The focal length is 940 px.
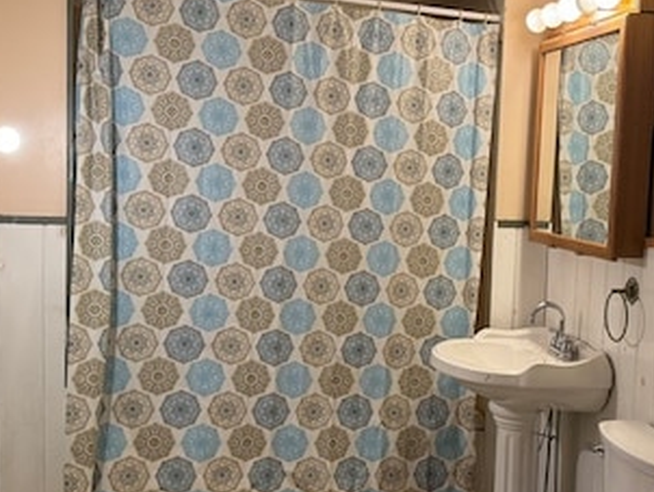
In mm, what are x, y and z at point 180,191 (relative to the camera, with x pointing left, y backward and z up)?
(465, -3187, 174)

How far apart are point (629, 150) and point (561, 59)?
2.07 feet

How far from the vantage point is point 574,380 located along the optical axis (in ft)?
9.18

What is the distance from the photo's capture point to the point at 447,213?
132 inches

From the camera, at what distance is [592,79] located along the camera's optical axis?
9.41 ft

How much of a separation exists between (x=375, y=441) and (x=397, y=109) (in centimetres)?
119

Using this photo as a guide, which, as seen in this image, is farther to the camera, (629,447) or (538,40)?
(538,40)

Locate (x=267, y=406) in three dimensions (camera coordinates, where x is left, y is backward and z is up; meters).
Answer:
(0.20, -3.32, -0.56)

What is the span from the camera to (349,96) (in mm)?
3271

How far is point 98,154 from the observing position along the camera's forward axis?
3.13m

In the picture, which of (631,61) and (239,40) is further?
(239,40)

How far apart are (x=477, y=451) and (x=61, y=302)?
61.3 inches

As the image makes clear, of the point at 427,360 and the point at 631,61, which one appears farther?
the point at 427,360

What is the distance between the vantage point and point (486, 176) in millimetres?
3385

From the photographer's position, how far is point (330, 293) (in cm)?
331

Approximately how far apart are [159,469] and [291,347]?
23.7 inches

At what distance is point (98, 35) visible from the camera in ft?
10.2

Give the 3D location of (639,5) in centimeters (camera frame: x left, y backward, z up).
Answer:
(-88, -258, 68)

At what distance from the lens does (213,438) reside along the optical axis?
130 inches

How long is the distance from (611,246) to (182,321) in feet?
4.73

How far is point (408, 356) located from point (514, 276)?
19.6 inches
